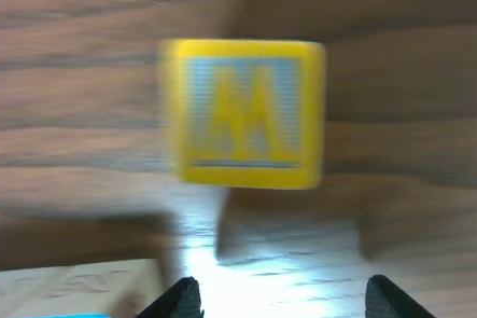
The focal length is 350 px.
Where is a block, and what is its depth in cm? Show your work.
Pixel: (242, 85)
Edges: (242, 40), (242, 187)
Size in pixels = 187 - 40 = 147 px
True size ≈ 3.0 cm
Distance from the camera = focal length · true size / size in pixels = 350 · 3.0 / 147 = 7.1 cm
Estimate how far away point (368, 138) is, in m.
0.10
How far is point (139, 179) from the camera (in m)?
0.11
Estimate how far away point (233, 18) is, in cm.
9.7
